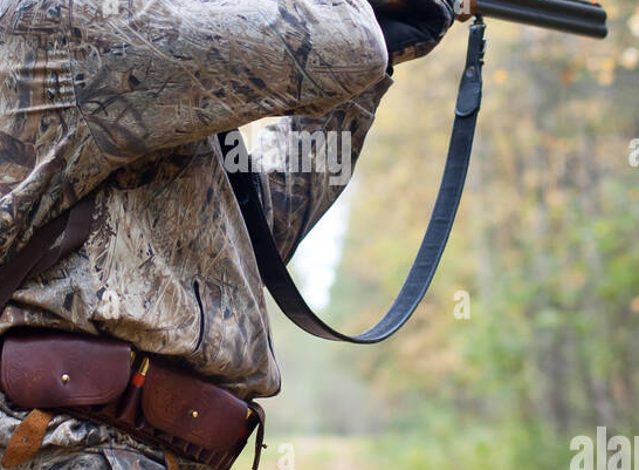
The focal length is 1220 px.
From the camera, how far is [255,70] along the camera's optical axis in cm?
240

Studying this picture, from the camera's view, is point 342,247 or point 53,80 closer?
point 53,80

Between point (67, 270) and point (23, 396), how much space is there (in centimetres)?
26

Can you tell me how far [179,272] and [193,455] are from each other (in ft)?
1.25

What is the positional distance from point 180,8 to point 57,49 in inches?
10.3

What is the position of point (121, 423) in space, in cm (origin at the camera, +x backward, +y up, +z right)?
(-245, -38, -40)

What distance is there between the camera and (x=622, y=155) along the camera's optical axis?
61.4 ft

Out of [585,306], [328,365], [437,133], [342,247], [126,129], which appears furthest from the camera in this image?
[328,365]

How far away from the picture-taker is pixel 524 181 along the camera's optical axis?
892 inches

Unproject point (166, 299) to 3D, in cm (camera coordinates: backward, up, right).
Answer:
(-245, -13, -31)

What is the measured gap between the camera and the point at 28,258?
2423 mm

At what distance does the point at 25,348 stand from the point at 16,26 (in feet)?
2.11

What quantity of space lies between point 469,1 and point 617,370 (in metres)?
15.2

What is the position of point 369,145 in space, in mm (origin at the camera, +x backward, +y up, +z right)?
(-24970, 1825, 1015)

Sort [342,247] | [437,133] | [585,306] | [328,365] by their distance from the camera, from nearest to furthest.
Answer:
[585,306] → [437,133] → [342,247] → [328,365]

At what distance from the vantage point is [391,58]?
3149mm

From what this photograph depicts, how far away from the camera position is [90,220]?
2452 mm

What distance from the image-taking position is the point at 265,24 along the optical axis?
2398 mm

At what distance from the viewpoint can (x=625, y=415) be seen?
17949mm

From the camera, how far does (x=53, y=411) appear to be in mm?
2401

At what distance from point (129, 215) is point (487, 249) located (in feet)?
72.0

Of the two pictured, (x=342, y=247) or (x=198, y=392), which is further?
(x=342, y=247)
